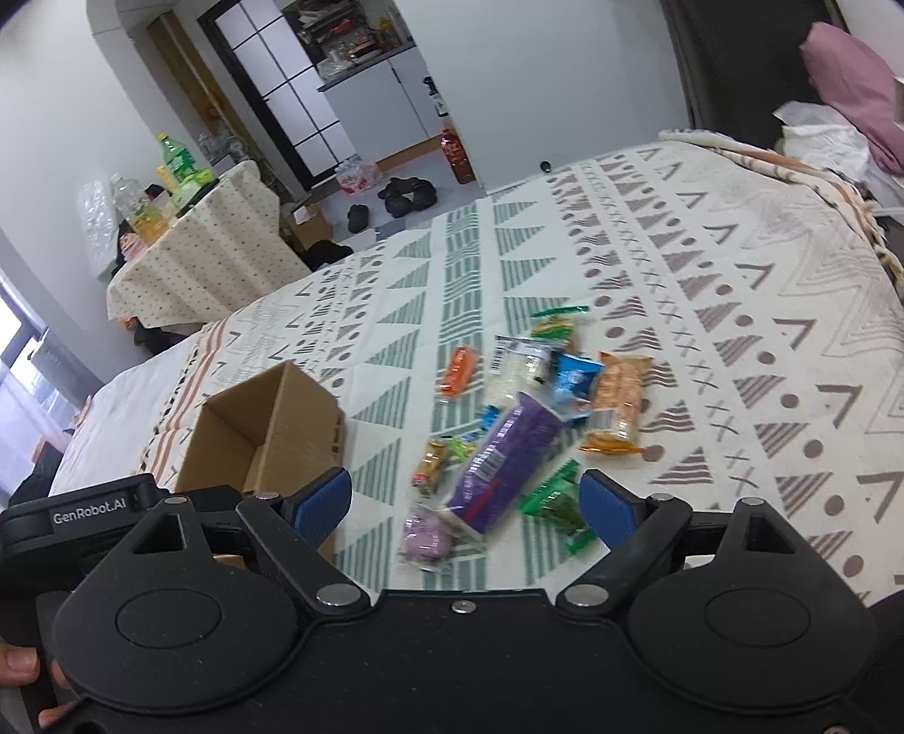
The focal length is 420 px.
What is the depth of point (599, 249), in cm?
46.9
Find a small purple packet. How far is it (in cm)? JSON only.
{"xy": [427, 534], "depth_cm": 29.8}
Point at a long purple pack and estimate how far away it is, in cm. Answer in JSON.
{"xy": [503, 463], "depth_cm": 29.0}
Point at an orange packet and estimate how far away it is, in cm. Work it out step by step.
Position in the image: (459, 370)
Opposite edges: (449, 397), (471, 347)
Size in pixels = √((471 - 449)² + (397 - 347)²) = 55 px
Physical size ≈ 5.6 cm
Distance = focal length × physical size / size in pixels = 420 × 5.6 / 55 = 42.8 cm
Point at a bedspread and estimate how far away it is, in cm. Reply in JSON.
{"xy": [735, 317], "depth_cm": 32.1}
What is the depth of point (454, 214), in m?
0.684
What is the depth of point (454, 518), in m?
0.281
